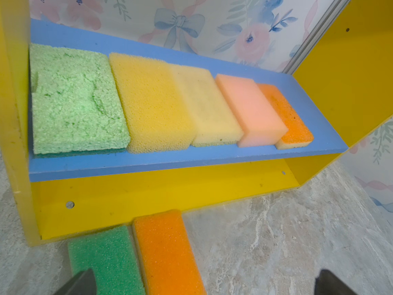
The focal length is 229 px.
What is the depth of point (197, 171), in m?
0.416
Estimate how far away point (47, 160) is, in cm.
18.1
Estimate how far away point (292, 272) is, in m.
0.393
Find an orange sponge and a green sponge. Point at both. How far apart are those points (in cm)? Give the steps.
Orange sponge: at (166, 260), depth: about 30.0 cm
Green sponge: at (113, 281), depth: about 26.2 cm
Gap in the image plane: about 5.4 cm
Depth gap = 30.0 - 26.2 = 3.8 cm
Straight-line distance = sqrt(gap in the image plane^2 + depth gap^2) = sqrt(5.4^2 + 3.8^2) = 6.6 cm
